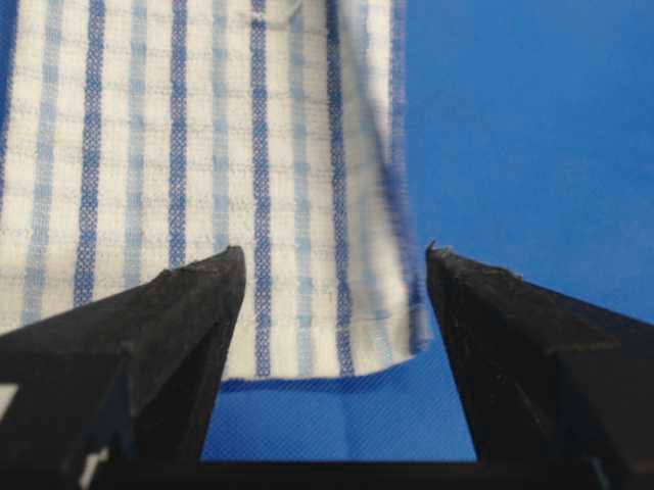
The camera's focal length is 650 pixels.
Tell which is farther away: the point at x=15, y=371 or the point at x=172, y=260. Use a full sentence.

Of the pair the point at x=15, y=371 and the point at x=172, y=260, the one farther out is the point at x=172, y=260.

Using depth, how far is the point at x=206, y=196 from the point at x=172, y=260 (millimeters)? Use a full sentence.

The distance from the point at x=206, y=196 to the point at x=172, y=260 is 24 mm.

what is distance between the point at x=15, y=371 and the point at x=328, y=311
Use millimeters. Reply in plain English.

Straight-line distance, the point at x=15, y=371 to the point at x=328, y=311: 144 mm.

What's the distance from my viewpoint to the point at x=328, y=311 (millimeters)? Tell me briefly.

The scene depth at the point at x=328, y=311 is 217 mm.

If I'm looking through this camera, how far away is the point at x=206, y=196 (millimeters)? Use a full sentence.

In this image, the depth of the point at x=206, y=196 is roughly 215 mm.

